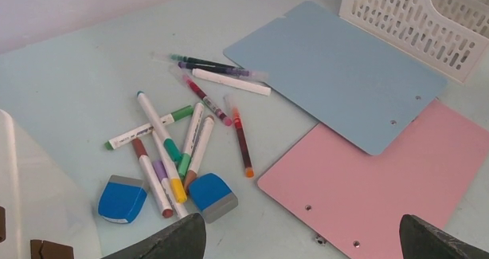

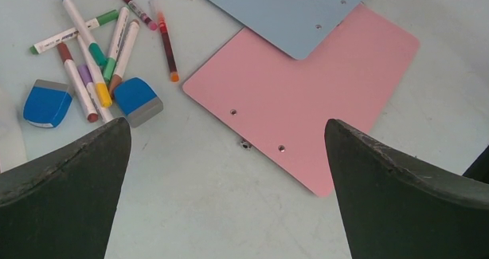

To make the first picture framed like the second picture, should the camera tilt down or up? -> down
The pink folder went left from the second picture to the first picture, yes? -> no
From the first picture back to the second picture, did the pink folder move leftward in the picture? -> yes
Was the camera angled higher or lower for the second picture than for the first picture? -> lower
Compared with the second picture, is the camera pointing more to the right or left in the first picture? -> left
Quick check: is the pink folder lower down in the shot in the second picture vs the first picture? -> no
